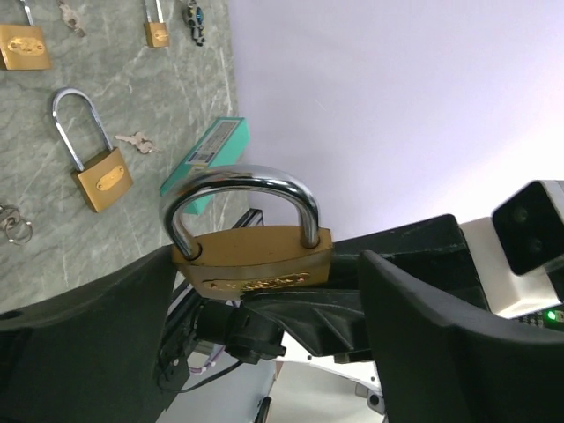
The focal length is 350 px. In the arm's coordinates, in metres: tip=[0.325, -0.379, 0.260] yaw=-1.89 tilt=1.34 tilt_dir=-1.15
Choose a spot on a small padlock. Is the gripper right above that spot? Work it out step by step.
Small padlock: pixel (22, 43)
Spot straight below the gripper: left of the image
Error right in the image ≈ 0.066 m
Error up in the image ≈ 0.124 m
Image right, in the arm's axes = (cos(yaw), sin(yaw)) = (cos(-1.89), sin(-1.89)) = (-0.314, -0.949)
Image up, in the arm's axes = (-sin(yaw), cos(yaw)) = (0.949, -0.314)
Move = error right × image right + error up × image up = 0.066 × (-0.314, -0.949) + 0.124 × (0.949, -0.314) = (0.097, -0.102) m
Goal = tip + move = (0.325, -0.379) + (0.097, -0.102) = (0.422, -0.481) m
Distance to move = √(0.097² + (-0.102)²) = 0.141 m
Lined up (within 0.02 m)? 0.141 ≥ 0.02, so no
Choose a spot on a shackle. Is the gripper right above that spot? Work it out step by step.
Shackle: pixel (238, 176)
Spot straight below the gripper: left of the image
Error right in the image ≈ -0.046 m, ignoring height (the point only appears right of the landing spot because of the viewpoint)
Error up in the image ≈ 0.036 m
Image right, in the arm's axes = (cos(yaw), sin(yaw)) = (cos(-1.89), sin(-1.89)) = (-0.314, -0.949)
Image up, in the arm's axes = (-sin(yaw), cos(yaw)) = (0.949, -0.314)
Move = error right × image right + error up × image up = -0.046 × (-0.314, -0.949) + 0.036 × (0.949, -0.314) = (0.049, 0.032) m
Goal = tip + move = (0.325, -0.379) + (0.049, 0.032) = (0.374, -0.347) m
Distance to move = √(0.049² + 0.032²) = 0.059 m
Lined up (within 0.02 m)? 0.059 ≥ 0.02, so no
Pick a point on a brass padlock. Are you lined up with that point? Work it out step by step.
Brass padlock: pixel (102, 180)
Spot straight below the gripper: left of the image
Error right in the image ≈ 0.133 m
Error up in the image ≈ 0.016 m
Image right, in the arm's axes = (cos(yaw), sin(yaw)) = (cos(-1.89), sin(-1.89)) = (-0.314, -0.949)
Image up, in the arm's axes = (-sin(yaw), cos(yaw)) = (0.949, -0.314)
Move = error right × image right + error up × image up = 0.133 × (-0.314, -0.949) + 0.016 × (0.949, -0.314) = (-0.027, -0.131) m
Goal = tip + move = (0.325, -0.379) + (-0.027, -0.131) = (0.298, -0.510) m
Distance to move = √((-0.027)² + (-0.131)²) = 0.134 m
Lined up (within 0.02 m)? 0.134 ≥ 0.02, so no
